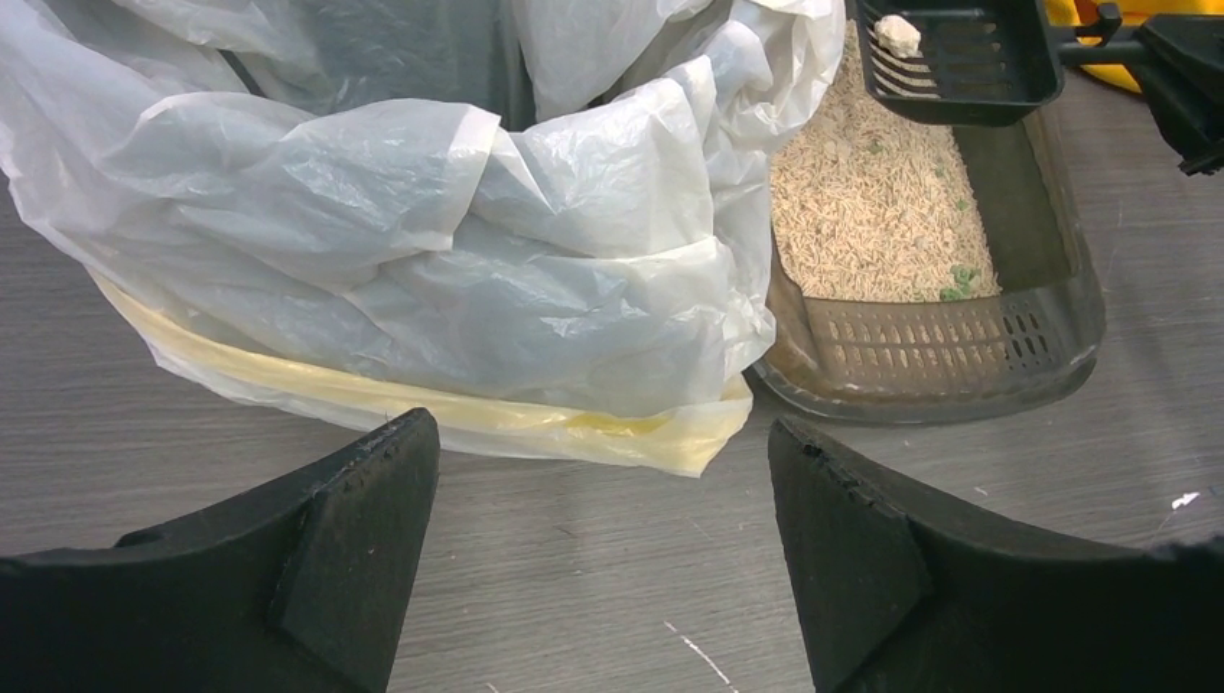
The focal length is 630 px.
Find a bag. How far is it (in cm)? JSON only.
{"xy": [345, 234], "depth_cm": 13.9}
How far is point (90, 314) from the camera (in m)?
0.356
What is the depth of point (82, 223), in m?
0.149
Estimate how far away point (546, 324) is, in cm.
17.0
